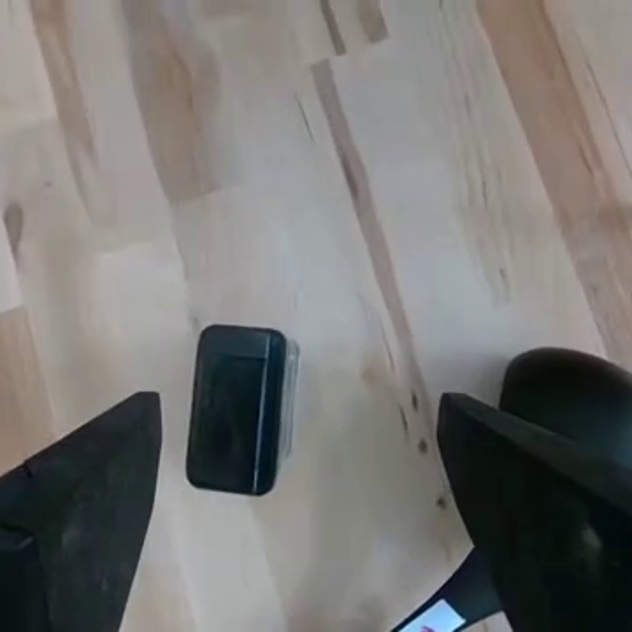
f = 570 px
(1) In the photo, does the small black box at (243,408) appear to the left of the hand? Answer yes or no.
Solution: yes
(2) How far must you still advance to be level with the small black box?
Solution: 0.076 m
